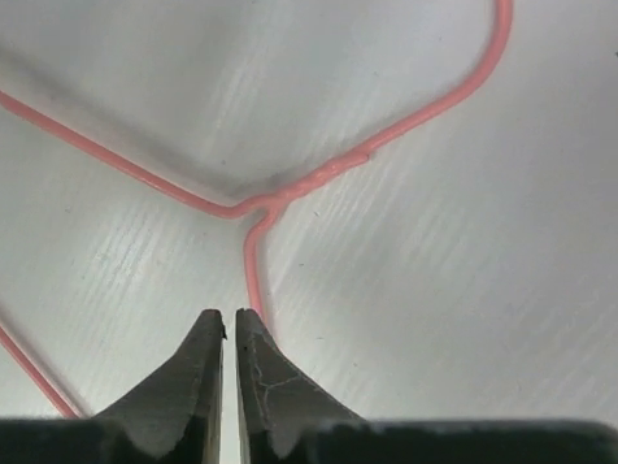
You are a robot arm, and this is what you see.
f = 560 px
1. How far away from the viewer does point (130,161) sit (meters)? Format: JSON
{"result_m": 0.185}
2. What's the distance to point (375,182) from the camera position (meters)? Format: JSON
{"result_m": 0.181}
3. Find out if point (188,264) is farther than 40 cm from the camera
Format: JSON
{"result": false}
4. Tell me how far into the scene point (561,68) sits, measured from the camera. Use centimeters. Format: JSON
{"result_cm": 16.9}
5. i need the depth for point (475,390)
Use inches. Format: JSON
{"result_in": 7.6}
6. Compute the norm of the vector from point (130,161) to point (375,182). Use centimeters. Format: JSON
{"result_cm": 8.1}
